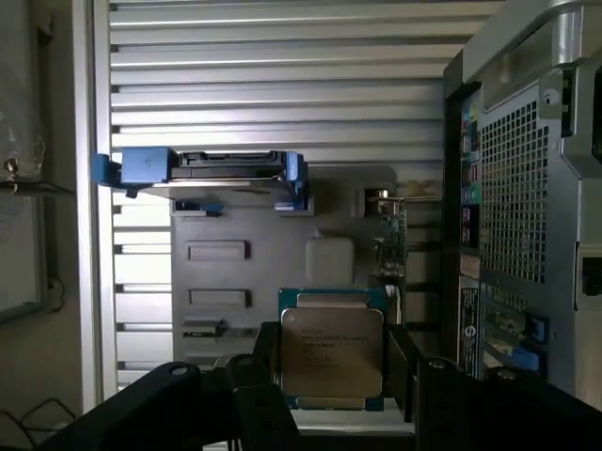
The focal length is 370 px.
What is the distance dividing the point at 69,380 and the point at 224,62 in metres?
1.29

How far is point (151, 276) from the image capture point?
0.37 m

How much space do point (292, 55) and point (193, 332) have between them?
278mm

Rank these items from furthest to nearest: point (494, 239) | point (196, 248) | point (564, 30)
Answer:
point (196, 248)
point (494, 239)
point (564, 30)

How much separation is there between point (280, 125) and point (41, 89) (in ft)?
3.93

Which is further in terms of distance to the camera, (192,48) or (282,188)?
(192,48)

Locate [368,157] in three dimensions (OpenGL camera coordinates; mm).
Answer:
(66, 70, -357)

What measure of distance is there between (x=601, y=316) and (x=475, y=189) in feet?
0.47

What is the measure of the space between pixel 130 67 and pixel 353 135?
0.758ft

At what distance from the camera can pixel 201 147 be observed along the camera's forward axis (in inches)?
14.31

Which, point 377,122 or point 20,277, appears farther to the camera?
point 20,277

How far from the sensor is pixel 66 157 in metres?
1.17

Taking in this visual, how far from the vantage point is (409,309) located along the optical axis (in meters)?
0.36

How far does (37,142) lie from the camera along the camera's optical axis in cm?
108.0

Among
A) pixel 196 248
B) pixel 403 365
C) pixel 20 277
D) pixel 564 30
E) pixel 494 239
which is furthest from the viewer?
pixel 20 277

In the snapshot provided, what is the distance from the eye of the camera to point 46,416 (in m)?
1.24

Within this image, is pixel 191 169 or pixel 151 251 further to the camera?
pixel 151 251

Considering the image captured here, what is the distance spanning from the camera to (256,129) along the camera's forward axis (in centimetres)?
36.1

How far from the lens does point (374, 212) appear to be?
31.4 cm

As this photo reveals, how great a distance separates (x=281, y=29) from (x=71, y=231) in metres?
1.13

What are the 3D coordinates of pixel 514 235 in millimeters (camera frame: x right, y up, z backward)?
(143, -4, -246)

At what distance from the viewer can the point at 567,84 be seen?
0.20m

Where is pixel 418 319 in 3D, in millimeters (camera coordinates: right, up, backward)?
(115, -88, -359)
